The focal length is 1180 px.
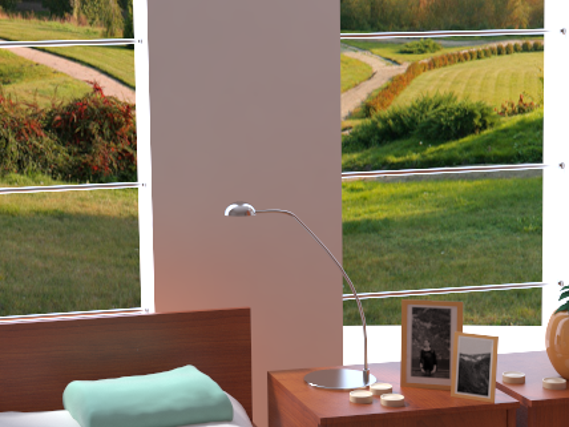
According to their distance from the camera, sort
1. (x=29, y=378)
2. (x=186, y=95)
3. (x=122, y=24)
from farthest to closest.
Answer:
(x=122, y=24)
(x=186, y=95)
(x=29, y=378)

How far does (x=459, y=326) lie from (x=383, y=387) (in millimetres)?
215

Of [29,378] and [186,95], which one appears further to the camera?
[186,95]

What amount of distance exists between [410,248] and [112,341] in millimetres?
2668

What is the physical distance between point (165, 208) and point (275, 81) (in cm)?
44

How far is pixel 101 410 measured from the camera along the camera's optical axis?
7.93 feet

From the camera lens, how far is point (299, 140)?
3.11m

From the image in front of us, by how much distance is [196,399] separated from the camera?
2.49 m

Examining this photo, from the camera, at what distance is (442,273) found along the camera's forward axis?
5274 mm

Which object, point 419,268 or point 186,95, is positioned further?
point 419,268

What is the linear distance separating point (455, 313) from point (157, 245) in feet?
2.62

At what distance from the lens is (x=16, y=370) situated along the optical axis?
271 centimetres

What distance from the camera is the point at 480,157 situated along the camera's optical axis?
521 cm

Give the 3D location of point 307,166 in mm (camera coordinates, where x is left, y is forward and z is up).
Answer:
(-59, 3124, 123)

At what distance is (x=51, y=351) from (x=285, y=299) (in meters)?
0.70

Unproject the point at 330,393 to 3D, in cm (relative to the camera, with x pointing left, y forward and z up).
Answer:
(-10, 262, -39)

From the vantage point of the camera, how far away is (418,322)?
268cm

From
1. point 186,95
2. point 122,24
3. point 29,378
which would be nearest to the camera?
point 29,378

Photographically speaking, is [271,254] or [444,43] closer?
[271,254]

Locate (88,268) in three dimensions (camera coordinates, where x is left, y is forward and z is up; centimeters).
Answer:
(85, 508, -24)

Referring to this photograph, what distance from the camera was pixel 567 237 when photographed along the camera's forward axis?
3438mm

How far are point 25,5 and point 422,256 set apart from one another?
202 centimetres

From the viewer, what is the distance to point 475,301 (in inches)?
208
